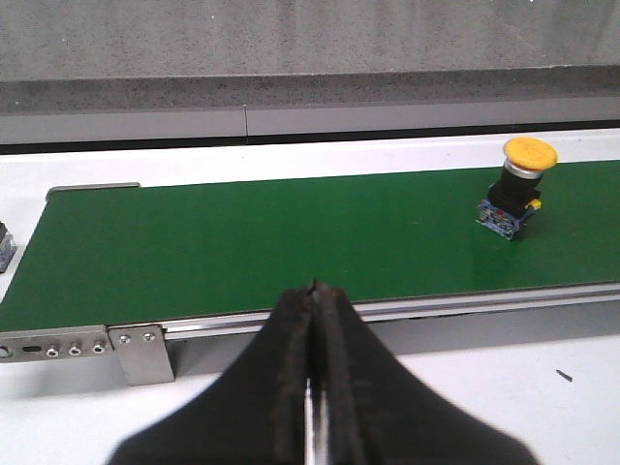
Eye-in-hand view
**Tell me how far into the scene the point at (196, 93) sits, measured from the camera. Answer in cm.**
54.8 cm

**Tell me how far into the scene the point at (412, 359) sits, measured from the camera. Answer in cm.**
37.9 cm

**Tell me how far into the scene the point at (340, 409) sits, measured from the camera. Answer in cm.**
7.2 cm

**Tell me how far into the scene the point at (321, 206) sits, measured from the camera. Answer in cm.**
41.2 cm

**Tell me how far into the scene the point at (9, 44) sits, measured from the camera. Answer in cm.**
57.8 cm

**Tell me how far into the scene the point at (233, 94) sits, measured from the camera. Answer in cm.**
55.5 cm

